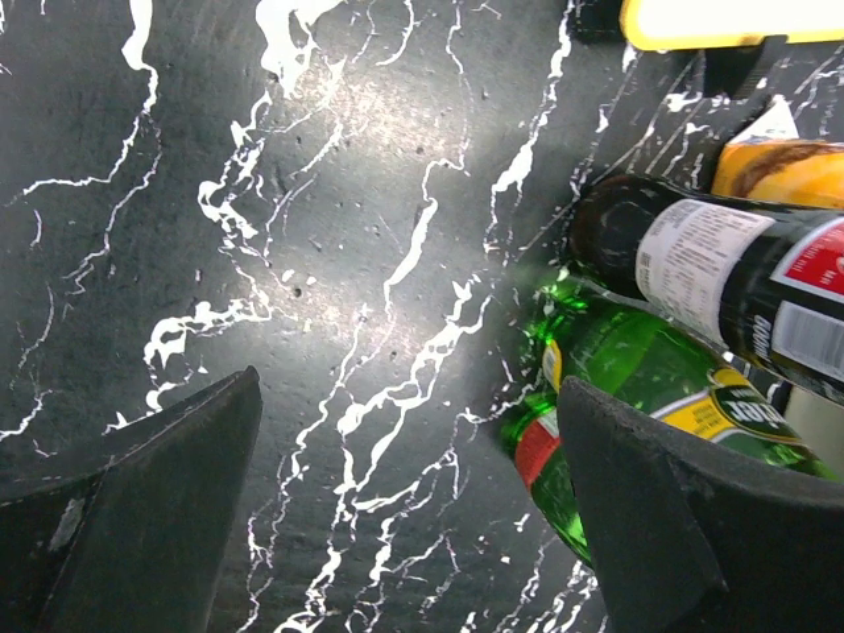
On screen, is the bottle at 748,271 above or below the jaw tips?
Above

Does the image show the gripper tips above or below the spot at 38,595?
Above

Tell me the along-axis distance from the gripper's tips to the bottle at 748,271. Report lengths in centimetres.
4.9 centimetres

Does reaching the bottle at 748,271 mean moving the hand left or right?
Right

